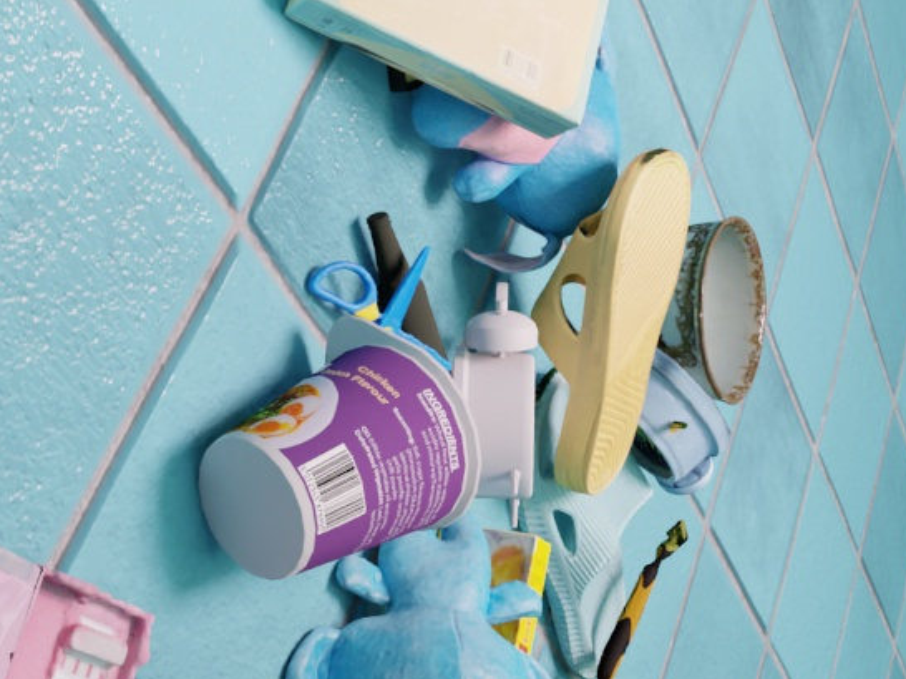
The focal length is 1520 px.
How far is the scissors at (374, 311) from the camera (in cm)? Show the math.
Edges: (308, 274), (448, 369)
True size across the line of sight ~ 10.5 cm
Apparent size = sqrt((448 - 308)**2 + (369 - 274)**2) = 169 px
Distance = focal length * true size / apparent size = 1520 * 10.5 / 169 = 94.4 cm
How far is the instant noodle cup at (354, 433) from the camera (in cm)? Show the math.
Edges: (243, 570), (446, 372)
True size across the line of sight ~ 15.8 cm
Apparent size = sqrt((446 - 243)**2 + (570 - 372)**2) = 284 px
Distance = focal length * true size / apparent size = 1520 * 15.8 / 284 = 84.6 cm
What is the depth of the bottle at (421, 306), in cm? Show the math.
Edges: (381, 211), (425, 344)
True size across the line of sight ~ 9.0 cm
Apparent size = sqrt((425 - 381)**2 + (344 - 211)**2) = 140 px
Distance = focal length * true size / apparent size = 1520 * 9.0 / 140 = 97.7 cm
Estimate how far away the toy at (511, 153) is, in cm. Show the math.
Edges: (412, 128), (613, 87)
True size across the line of sight ~ 14.1 cm
Apparent size = sqrt((613 - 412)**2 + (128 - 87)**2) = 205 px
Distance = focal length * true size / apparent size = 1520 * 14.1 / 205 = 104.5 cm
